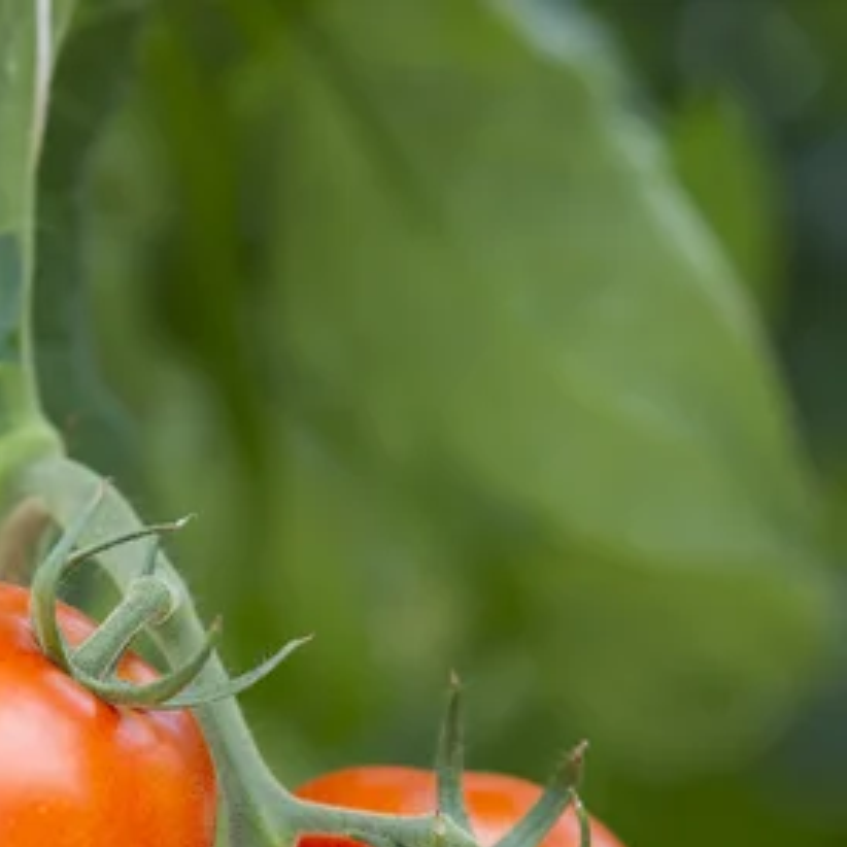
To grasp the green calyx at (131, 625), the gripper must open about 3.3 cm.
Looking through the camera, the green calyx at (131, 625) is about 61.4 cm away.
